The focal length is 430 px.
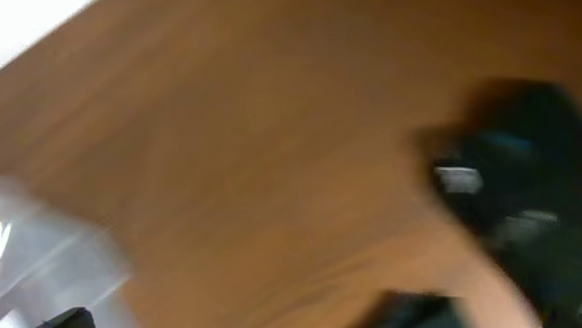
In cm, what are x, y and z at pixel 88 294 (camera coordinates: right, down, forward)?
(-19.9, 12.8, 42.4)

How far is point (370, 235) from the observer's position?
0.40 m

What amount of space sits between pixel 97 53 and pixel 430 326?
1.471ft

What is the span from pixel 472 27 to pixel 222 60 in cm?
26.0

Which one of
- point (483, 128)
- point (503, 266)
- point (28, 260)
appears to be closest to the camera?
point (503, 266)

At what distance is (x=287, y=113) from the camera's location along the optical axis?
1.439 feet

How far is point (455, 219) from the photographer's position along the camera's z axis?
38.8 cm

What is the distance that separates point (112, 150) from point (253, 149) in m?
0.15

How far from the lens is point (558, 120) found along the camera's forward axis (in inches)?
15.27

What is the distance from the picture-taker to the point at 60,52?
19.73 inches

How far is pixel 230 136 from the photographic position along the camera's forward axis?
1.451 feet

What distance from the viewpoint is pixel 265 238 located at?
0.41m

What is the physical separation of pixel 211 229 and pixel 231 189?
0.142 ft

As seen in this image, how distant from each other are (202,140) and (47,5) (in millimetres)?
239

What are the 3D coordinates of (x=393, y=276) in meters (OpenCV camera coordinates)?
(0.093, 0.102, 0.385)

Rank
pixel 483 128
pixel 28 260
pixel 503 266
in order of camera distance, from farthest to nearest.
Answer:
pixel 28 260 > pixel 483 128 > pixel 503 266

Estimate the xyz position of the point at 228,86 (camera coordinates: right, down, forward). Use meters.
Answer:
(-0.065, -0.081, 0.456)

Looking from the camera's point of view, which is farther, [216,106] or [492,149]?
[216,106]

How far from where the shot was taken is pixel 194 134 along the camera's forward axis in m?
0.45

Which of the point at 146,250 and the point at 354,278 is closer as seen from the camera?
the point at 354,278

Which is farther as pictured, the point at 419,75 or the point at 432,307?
the point at 419,75

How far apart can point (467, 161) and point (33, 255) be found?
1.433 ft

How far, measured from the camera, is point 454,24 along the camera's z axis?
434mm
